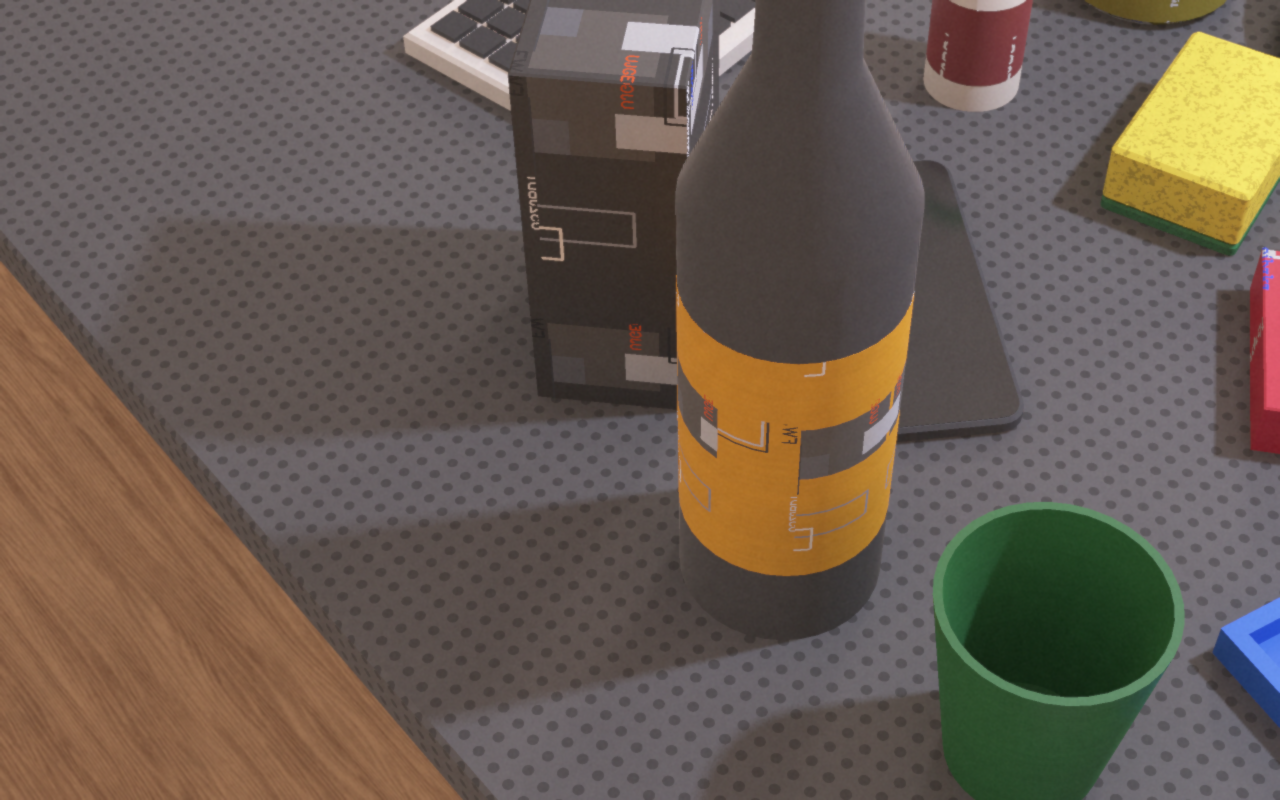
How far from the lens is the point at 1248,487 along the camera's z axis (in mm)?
739

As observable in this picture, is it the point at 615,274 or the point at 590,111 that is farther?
the point at 615,274

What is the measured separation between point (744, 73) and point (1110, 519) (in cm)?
19.4

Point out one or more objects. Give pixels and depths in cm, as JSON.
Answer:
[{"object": "box", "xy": [608, 185], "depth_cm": 68.4}, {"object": "cup", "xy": [1047, 636], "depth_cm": 66.0}]

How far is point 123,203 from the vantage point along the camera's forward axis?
2.823 feet

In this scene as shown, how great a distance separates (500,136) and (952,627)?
1.187ft

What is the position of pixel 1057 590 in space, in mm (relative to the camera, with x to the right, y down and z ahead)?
(141, 64, 645)

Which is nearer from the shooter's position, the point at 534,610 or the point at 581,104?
the point at 581,104

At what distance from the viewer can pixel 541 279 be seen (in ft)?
2.380

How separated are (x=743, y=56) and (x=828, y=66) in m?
0.397

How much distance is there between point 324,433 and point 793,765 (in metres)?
0.238

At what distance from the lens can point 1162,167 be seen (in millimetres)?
811

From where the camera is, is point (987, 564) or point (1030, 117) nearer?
point (987, 564)

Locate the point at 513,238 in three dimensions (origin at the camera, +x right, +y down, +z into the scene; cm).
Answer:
(-5.6, -7.1, 84.0)

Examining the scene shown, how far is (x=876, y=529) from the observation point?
67.5 centimetres

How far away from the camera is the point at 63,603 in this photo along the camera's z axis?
1.875m

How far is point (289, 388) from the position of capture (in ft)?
2.573

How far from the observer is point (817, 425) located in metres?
0.607
